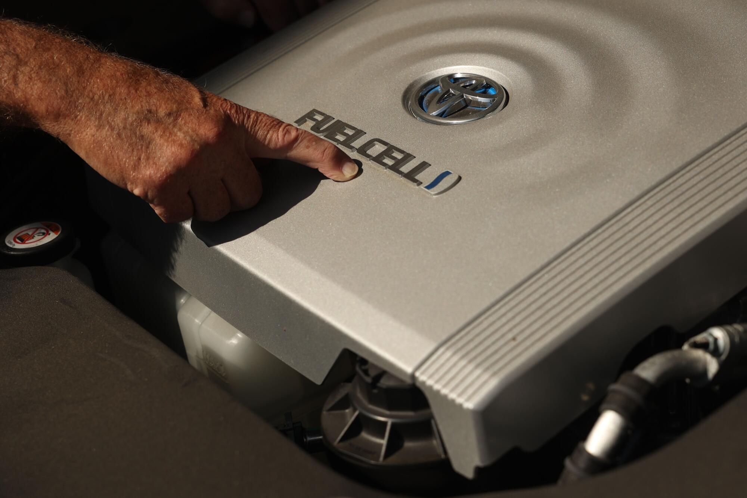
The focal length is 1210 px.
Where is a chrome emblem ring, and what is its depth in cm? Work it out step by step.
Position in the image: (456, 99)
Opposite edges: (407, 103), (507, 94)
Size in the image = sqrt((507 - 407)^2 + (103 - 94)^2) = 100 px
True size: about 7.4 cm
Depth = focal length * true size / size in the image = 1210 * 7.4 / 100 = 89.5 cm
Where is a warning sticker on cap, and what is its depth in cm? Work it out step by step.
Position in the image: (33, 235)
Opposite edges: (5, 242), (61, 228)
Size in the image = sqrt((61 - 5)^2 + (242 - 228)^2) = 58 px
True size: about 4.5 cm
Depth = focal length * true size / size in the image = 1210 * 4.5 / 58 = 93.9 cm
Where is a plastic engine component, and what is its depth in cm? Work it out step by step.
Position in the image: (381, 421)
Opposite edges: (328, 398), (445, 452)
Size in the image = sqrt((445 - 328)^2 + (452 - 398)^2) = 129 px
True size: about 8.0 cm
Depth = focal length * true size / size in the image = 1210 * 8.0 / 129 = 75.0 cm
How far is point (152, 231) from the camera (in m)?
0.901
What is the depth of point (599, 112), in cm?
83.2
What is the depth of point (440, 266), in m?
0.752
